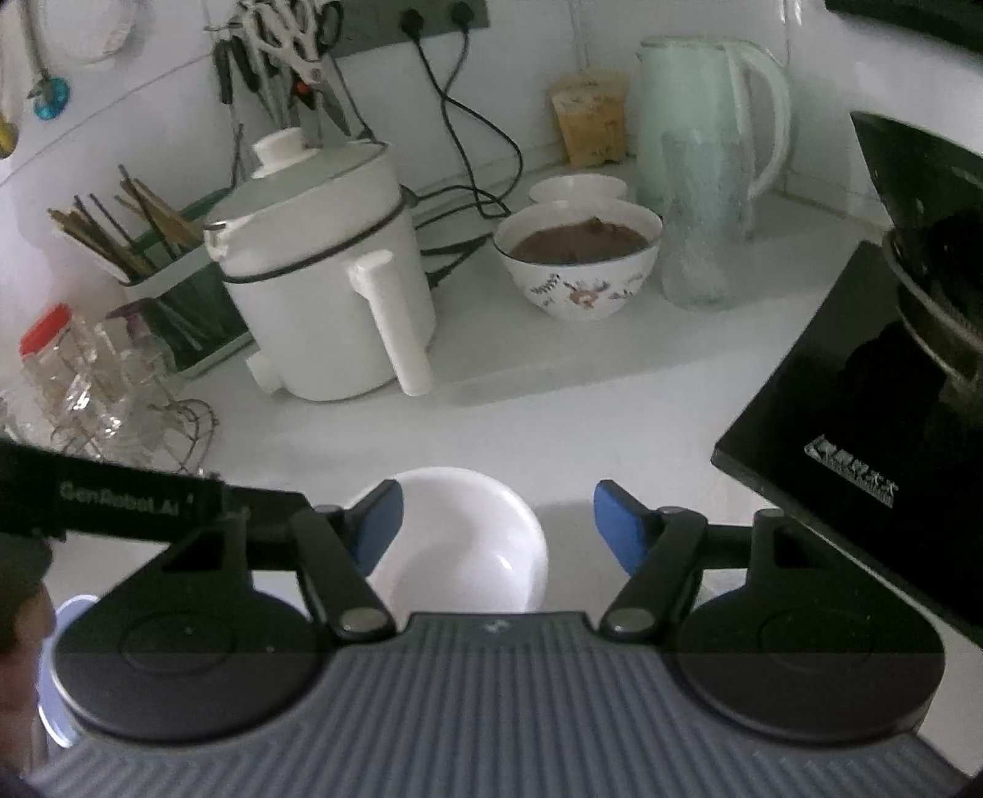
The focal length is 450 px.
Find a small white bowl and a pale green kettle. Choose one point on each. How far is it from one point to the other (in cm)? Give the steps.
Small white bowl: pixel (585, 292), depth ≈ 34.4 cm
Pale green kettle: pixel (694, 87), depth ≈ 36.2 cm
Difference across the image ≈ 26.8 cm
Depth difference = 36.2 - 34.4 = 1.8 cm
Straight-line distance = sqrt(difference across the image^2 + depth difference^2) = sqrt(26.8^2 + 1.8^2) = 26.9 cm
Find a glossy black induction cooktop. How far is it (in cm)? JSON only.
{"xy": [854, 436], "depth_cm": 23.1}
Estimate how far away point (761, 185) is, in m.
0.382
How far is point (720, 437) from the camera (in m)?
0.274
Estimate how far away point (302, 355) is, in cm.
33.2
